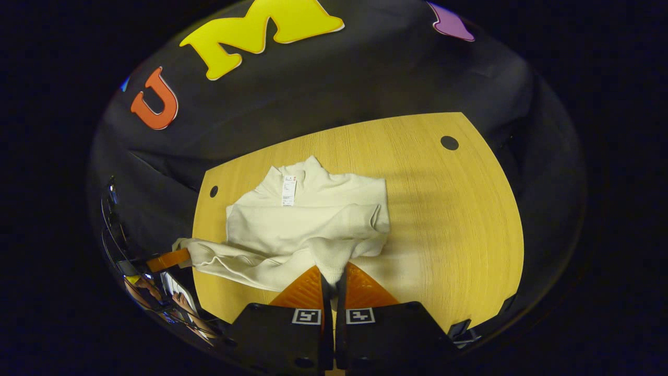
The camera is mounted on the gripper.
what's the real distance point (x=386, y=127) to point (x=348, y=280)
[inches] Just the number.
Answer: 19.8
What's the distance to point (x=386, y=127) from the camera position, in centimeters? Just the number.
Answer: 47.5
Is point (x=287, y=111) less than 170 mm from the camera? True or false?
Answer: False.
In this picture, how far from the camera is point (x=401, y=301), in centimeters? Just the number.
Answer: 26.5
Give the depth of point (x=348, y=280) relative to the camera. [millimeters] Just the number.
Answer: 108
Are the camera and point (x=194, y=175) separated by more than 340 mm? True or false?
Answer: True.
